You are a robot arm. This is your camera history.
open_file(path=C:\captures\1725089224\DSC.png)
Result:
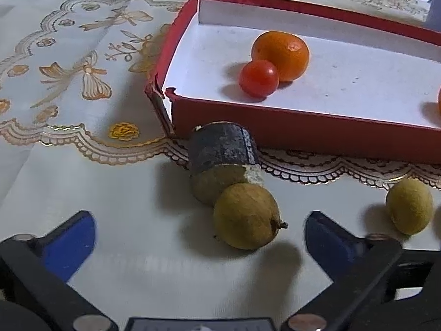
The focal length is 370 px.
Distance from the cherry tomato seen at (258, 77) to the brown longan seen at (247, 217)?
12.2 cm
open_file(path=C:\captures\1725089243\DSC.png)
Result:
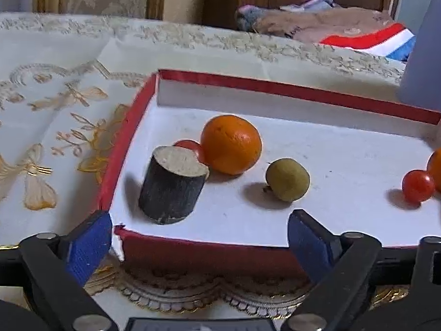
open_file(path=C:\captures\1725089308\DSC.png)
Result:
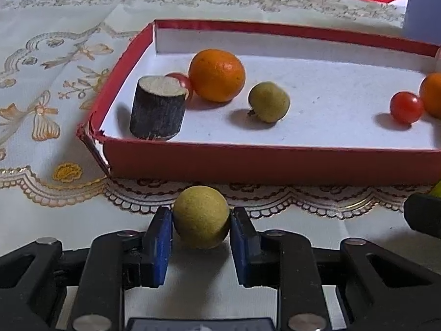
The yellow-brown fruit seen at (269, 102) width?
2.8 cm
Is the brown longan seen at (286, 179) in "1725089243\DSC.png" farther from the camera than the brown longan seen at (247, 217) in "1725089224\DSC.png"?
yes
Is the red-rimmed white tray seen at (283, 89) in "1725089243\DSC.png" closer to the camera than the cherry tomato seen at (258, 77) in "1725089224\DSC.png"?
no
